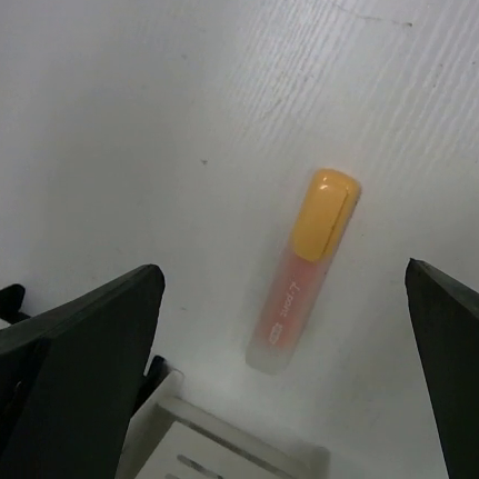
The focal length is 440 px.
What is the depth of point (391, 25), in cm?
20.5
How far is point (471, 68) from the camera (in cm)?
20.3
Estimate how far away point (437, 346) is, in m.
0.116
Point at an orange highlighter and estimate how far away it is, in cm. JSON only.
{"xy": [332, 195], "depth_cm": 21.3}
